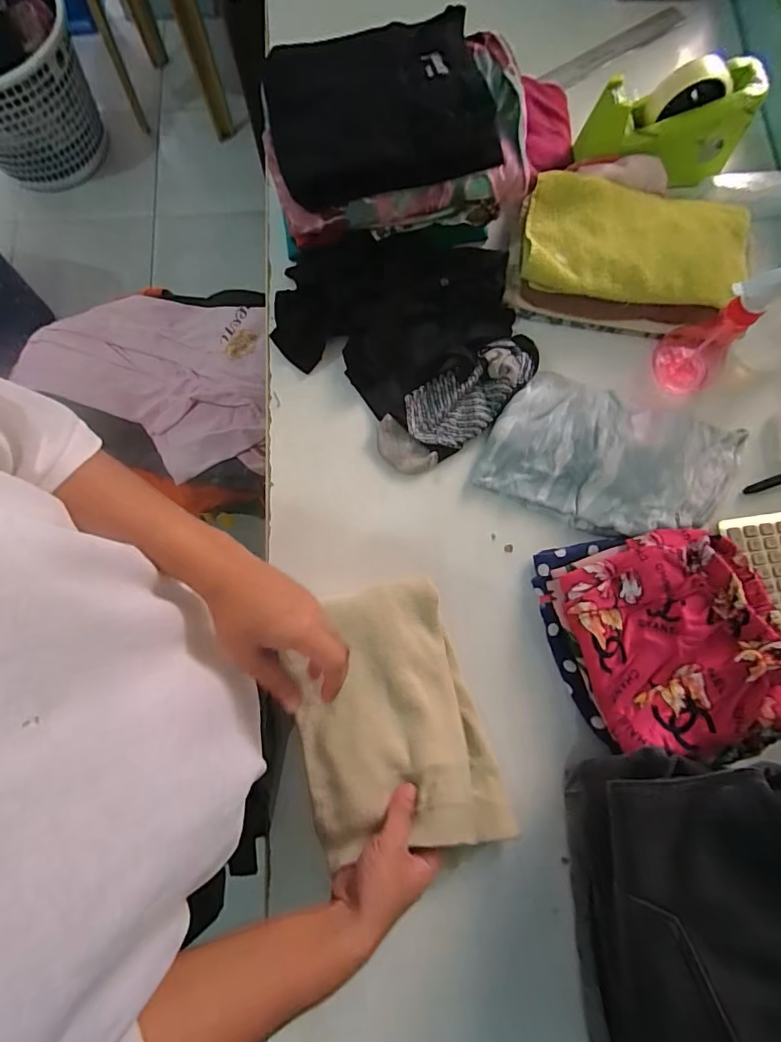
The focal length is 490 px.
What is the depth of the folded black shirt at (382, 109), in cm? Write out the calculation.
Edges: (271, 137), (487, 85)
Real span ≈ 23.9 cm
Span in the image = sqrt((487 - 271)^2 + (137 - 85)^2) = 222 px
Distance from the camera = focal length * real span / span in the image = 490 * 23.9 / 222 = 52.8 cm
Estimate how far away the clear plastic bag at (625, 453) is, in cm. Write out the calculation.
Edges: (490, 431), (726, 496)
Real span ≈ 27.3 cm
Span in the image = sqrt((726 - 490)^2 + (496 - 431)^2) = 245 px
Distance from the camera = focal length * real span / span in the image = 490 * 27.3 / 245 = 54.6 cm
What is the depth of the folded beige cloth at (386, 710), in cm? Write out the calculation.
Edges: (371, 587), (422, 849)
Real span ≈ 24.3 cm
Span in the image = sqrt((422 - 371)^2 + (849 - 587)^2) = 267 px
Distance from the camera = focal length * real span / span in the image = 490 * 24.3 / 267 = 44.6 cm
